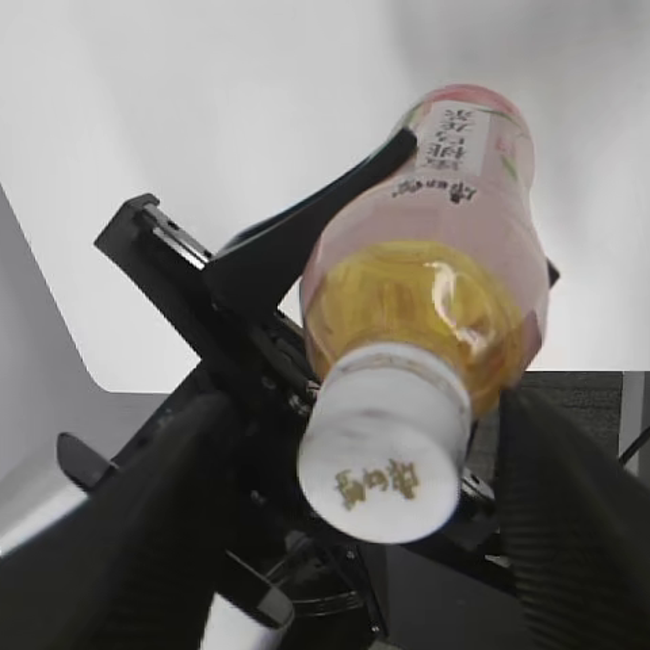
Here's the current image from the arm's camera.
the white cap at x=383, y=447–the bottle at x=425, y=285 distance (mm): 39
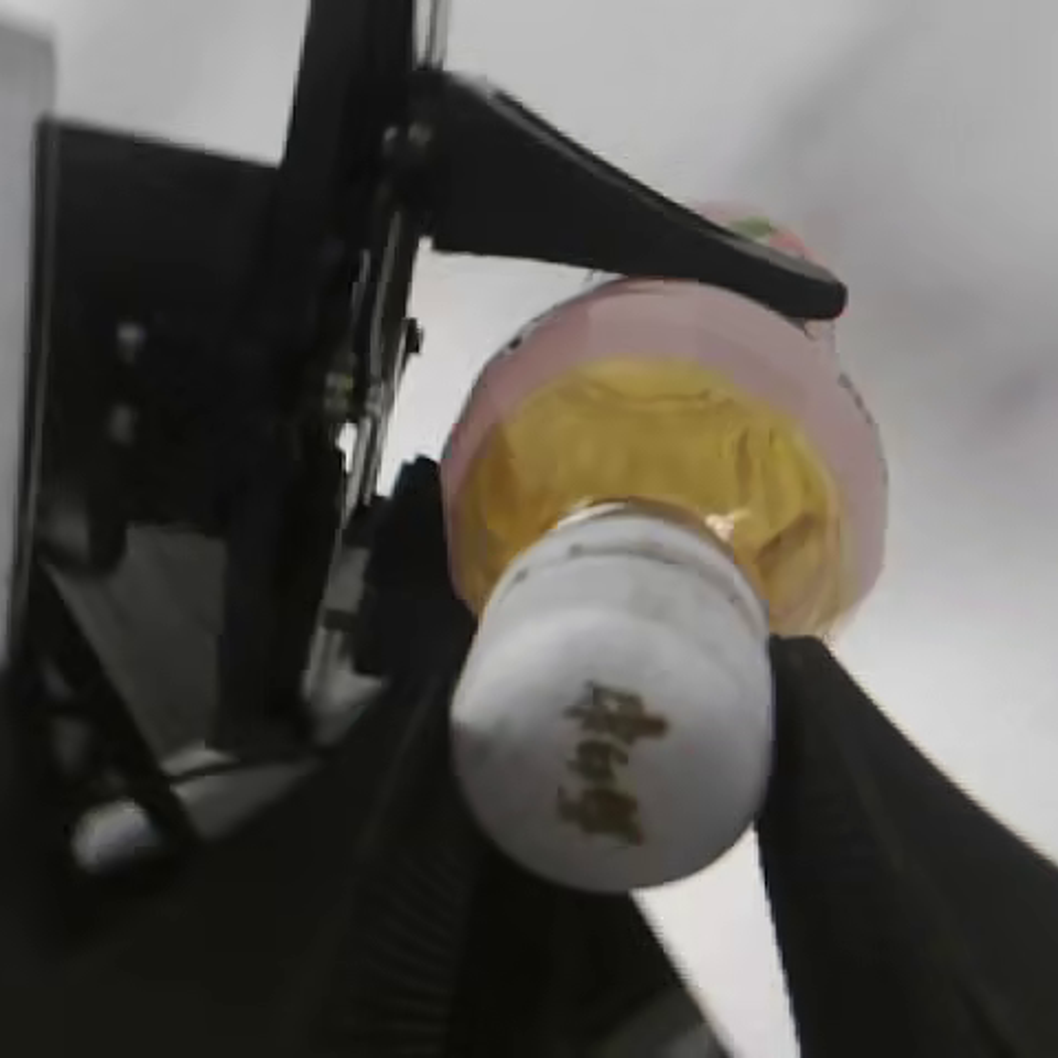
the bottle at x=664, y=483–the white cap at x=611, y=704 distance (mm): 42
